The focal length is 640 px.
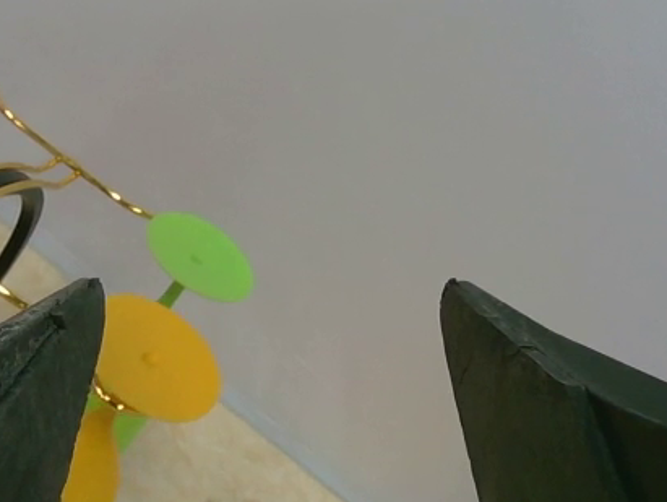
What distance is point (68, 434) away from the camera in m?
0.12

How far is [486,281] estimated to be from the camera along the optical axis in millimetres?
585

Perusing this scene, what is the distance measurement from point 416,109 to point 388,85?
3.1 centimetres

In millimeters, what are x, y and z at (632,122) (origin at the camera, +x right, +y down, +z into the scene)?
(230, -99, 499)

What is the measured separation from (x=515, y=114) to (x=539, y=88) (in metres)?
0.03

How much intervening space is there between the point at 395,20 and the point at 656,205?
0.26m

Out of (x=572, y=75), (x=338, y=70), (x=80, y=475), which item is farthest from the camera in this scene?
(x=338, y=70)

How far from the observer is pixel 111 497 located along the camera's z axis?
0.33 m

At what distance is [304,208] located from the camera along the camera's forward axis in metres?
0.59

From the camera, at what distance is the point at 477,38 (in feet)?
1.62

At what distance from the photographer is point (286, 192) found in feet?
1.94

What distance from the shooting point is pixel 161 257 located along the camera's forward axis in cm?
37.5

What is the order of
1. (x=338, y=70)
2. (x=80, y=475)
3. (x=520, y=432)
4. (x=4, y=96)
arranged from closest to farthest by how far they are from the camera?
(x=520, y=432), (x=80, y=475), (x=338, y=70), (x=4, y=96)

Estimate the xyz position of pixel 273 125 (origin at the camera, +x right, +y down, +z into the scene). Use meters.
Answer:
(-0.054, -0.112, 0.563)

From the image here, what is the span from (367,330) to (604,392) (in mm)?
551

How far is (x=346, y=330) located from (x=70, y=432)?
519mm

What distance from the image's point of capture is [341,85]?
0.54 m

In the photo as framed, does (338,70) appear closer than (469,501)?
Yes

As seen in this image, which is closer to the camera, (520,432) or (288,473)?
(520,432)

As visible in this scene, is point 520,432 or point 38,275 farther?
point 38,275

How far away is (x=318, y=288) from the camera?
2.053ft

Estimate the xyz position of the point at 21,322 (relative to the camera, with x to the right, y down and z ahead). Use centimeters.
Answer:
(-5.5, 1.3, 10.9)

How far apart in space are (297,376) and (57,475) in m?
0.56
